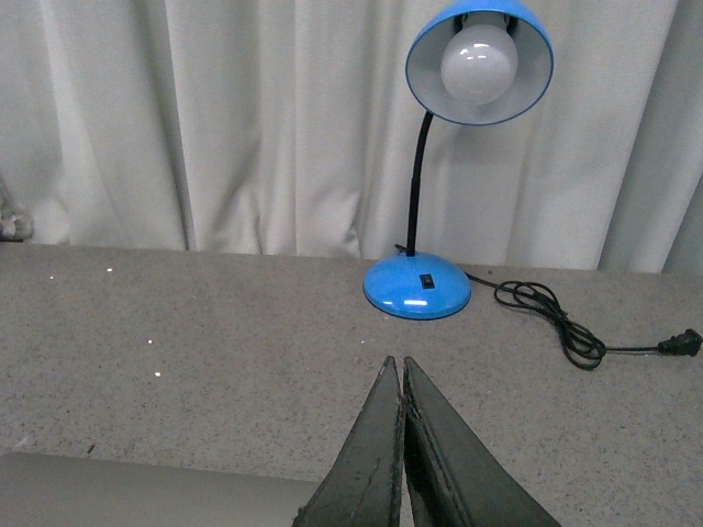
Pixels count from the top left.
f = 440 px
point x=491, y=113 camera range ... 39.0 cm
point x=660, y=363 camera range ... 45.7 cm
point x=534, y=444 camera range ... 37.3 cm
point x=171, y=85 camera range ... 56.8 cm
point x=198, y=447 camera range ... 37.3 cm
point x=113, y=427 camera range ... 39.1 cm
